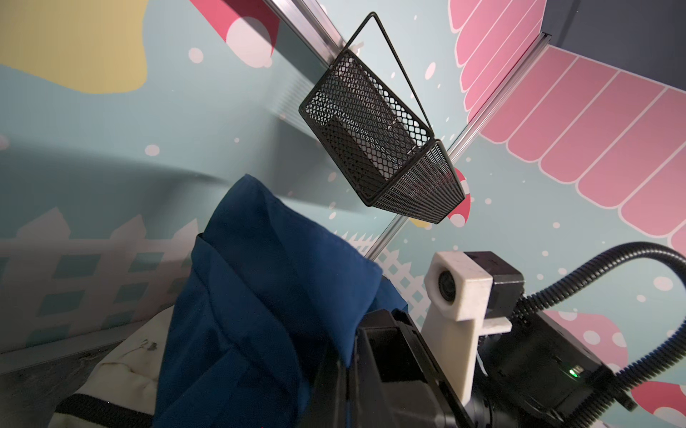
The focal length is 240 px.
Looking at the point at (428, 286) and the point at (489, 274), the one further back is the point at (428, 286).
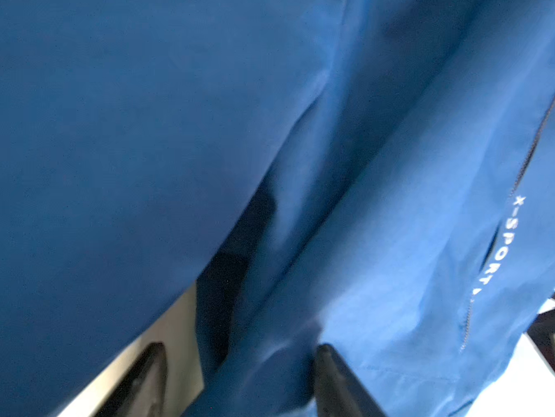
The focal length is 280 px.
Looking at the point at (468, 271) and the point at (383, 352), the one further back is the point at (468, 271).
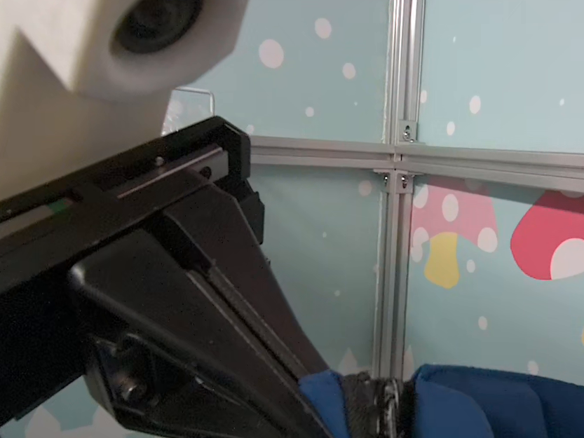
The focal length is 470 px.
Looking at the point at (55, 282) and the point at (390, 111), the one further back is the point at (390, 111).
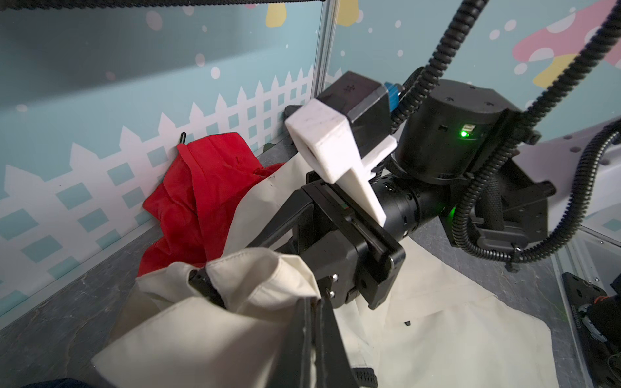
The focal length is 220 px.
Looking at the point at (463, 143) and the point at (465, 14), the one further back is the point at (463, 143).
